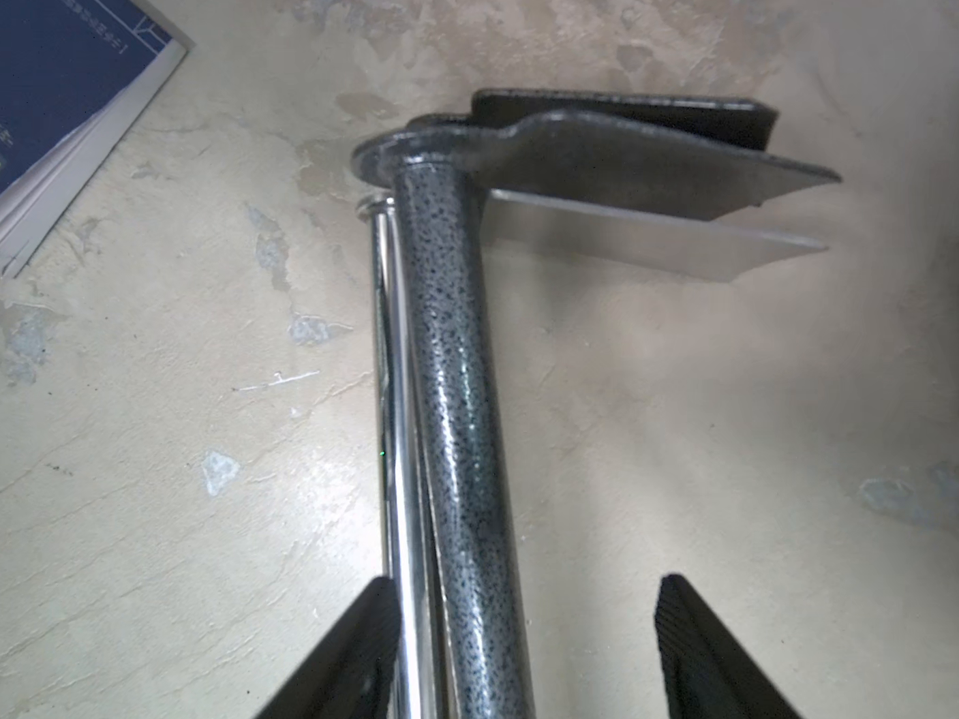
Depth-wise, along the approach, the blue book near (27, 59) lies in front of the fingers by 180mm.
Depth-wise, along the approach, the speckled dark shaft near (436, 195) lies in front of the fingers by 71mm.
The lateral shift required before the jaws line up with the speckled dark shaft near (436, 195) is 27mm left.
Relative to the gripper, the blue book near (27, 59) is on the left.
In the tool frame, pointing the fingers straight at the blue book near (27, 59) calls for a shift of 233mm left and 104mm up.
